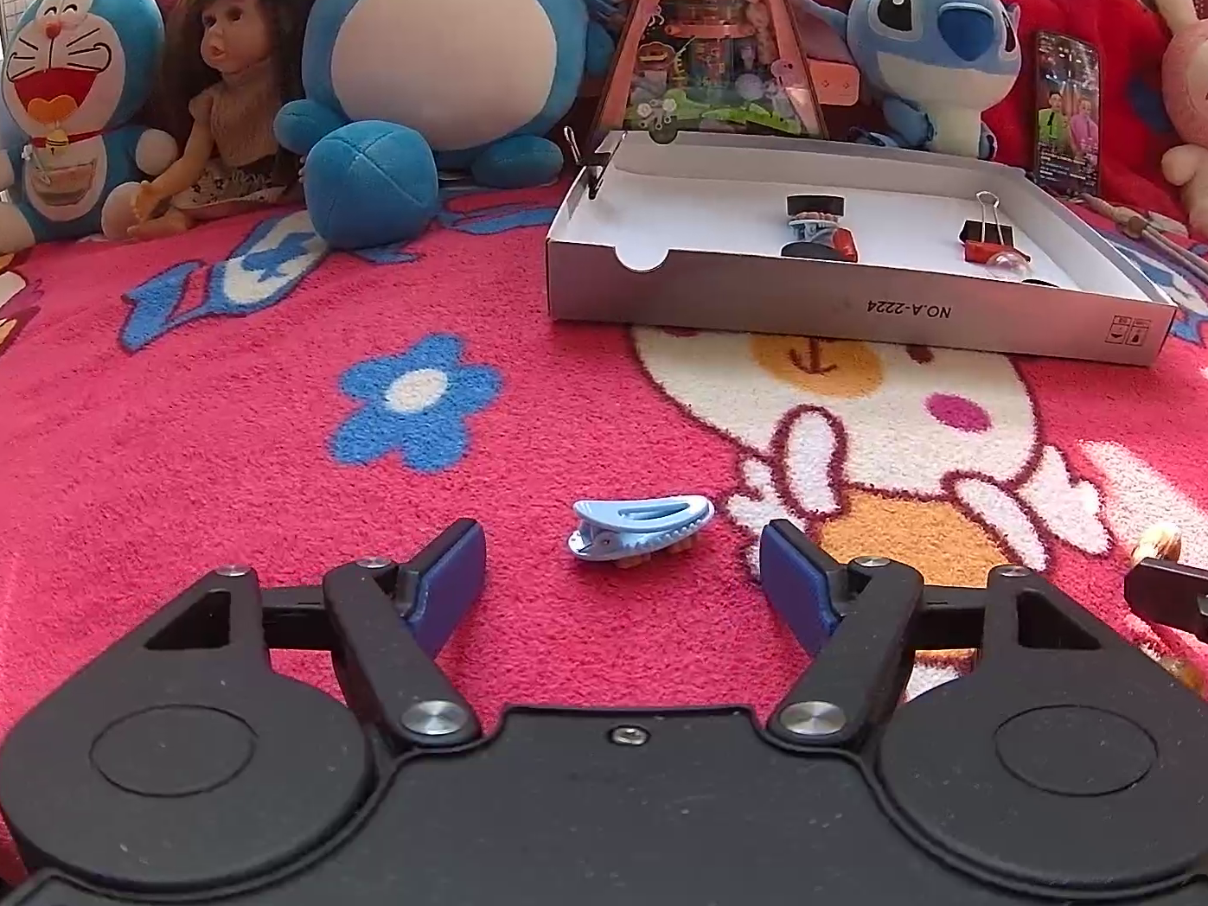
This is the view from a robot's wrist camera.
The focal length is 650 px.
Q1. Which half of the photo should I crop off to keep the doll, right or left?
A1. right

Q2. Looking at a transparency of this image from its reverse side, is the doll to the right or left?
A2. right

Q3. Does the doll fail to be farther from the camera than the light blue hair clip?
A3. no

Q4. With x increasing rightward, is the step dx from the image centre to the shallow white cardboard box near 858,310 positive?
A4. yes

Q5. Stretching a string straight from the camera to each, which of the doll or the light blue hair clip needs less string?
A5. the light blue hair clip

